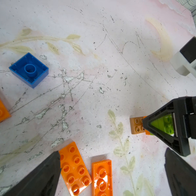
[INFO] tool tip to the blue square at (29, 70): 158mm.
